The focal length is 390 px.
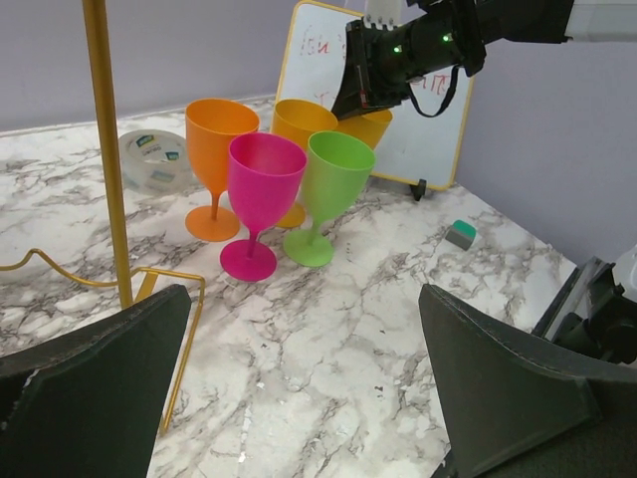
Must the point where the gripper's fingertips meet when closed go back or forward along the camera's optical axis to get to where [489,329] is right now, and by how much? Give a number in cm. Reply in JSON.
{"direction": "back", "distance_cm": 5.2}

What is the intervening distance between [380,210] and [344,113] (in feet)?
0.729

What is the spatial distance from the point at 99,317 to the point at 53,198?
0.208 metres

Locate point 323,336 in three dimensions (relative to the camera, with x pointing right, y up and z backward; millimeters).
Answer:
(3, -110, -468)

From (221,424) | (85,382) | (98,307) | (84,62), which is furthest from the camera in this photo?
(84,62)

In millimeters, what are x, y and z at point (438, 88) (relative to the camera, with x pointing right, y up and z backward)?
(217, 289, -721)

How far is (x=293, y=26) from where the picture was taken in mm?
689

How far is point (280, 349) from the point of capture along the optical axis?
0.441 meters

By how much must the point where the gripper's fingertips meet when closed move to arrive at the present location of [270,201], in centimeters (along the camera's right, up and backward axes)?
(-4.8, 6.3, -26.4)

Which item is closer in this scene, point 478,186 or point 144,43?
point 144,43

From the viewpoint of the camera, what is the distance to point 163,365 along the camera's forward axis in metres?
0.125

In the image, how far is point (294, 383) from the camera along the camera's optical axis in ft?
1.362

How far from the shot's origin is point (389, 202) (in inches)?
28.23

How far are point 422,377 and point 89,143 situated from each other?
599 millimetres

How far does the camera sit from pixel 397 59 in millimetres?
420

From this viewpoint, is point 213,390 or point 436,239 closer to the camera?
point 213,390

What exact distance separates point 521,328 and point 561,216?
321 millimetres

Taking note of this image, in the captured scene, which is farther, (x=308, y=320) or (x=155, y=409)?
(x=308, y=320)

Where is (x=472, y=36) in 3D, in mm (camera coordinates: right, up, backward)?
(145, 200, -372)

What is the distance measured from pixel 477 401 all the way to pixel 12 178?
629mm

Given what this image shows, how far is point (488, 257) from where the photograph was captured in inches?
26.62

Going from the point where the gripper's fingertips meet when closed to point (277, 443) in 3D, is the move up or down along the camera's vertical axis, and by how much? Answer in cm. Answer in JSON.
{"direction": "down", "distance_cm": 17.0}

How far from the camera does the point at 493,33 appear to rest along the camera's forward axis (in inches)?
13.81

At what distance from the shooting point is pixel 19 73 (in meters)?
0.551

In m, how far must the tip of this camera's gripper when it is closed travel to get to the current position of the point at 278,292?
0.355

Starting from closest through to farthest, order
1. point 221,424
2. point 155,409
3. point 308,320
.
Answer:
1. point 155,409
2. point 221,424
3. point 308,320

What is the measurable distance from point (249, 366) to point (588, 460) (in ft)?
1.267
